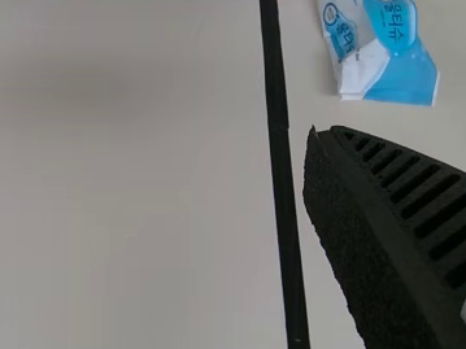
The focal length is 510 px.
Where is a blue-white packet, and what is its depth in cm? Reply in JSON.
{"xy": [380, 61], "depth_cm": 45.0}
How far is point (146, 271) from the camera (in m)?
0.42
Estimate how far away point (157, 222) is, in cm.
43.4
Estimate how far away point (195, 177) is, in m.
0.45
